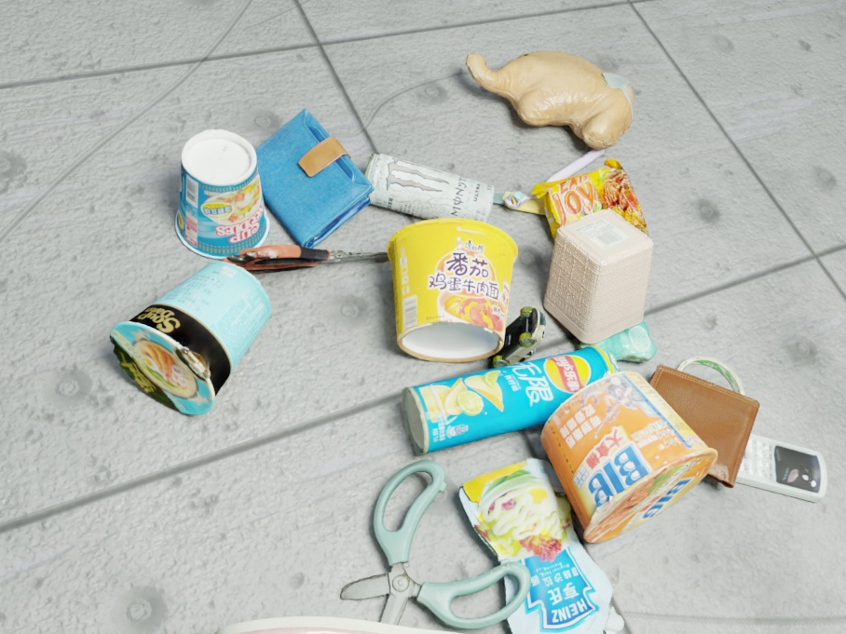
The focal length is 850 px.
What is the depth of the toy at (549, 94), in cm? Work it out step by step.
Edge pixels: (466, 56), (632, 121)
Real size parallel to the image plane ≈ 23.1 cm
Size in the image = √((632 - 466)² + (121 - 56)²) = 178 px
Distance = focal length × real size / size in the image = 850 × 23.1 / 178 = 110.3 cm
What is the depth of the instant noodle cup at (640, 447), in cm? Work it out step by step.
Edge pixels: (584, 540), (716, 450)
Real size parallel to the image plane ≈ 15.5 cm
Size in the image = √((716 - 584)² + (540 - 450)²) = 160 px
Distance = focal length × real size / size in the image = 850 × 15.5 / 160 = 82.3 cm
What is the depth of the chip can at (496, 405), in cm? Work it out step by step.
Edge pixels: (404, 419), (618, 369)
Real size parallel to the image plane ≈ 22.2 cm
Size in the image = √((618 - 404)² + (419 - 369)²) = 220 px
Distance = focal length × real size / size in the image = 850 × 22.2 / 220 = 85.8 cm
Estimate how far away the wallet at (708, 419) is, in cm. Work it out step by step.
Edge pixels: (657, 366), (733, 486)
Real size parallel to the image plane ≈ 15.1 cm
Size in the image = √((733 - 657)² + (486 - 366)²) = 142 px
Distance = focal length × real size / size in the image = 850 × 15.1 / 142 = 90.4 cm
